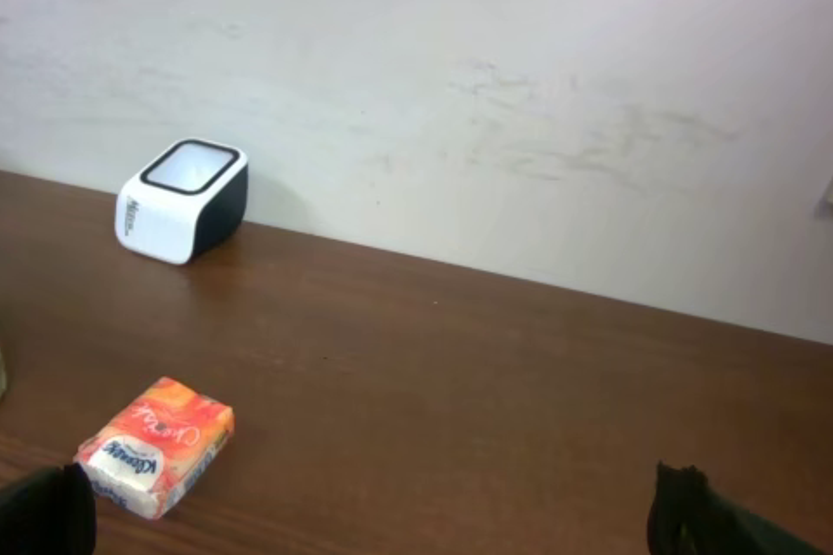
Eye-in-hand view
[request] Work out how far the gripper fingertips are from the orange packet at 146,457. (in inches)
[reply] 9.1 inches.
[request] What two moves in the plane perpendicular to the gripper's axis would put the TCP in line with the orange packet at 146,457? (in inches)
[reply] 4.3 inches to the left; 5.0 inches down.
